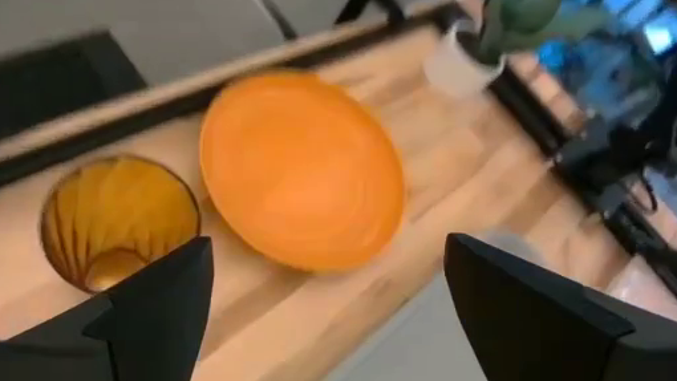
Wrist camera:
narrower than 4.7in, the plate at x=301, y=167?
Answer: No
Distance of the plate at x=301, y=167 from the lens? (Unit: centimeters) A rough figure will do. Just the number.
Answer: 51
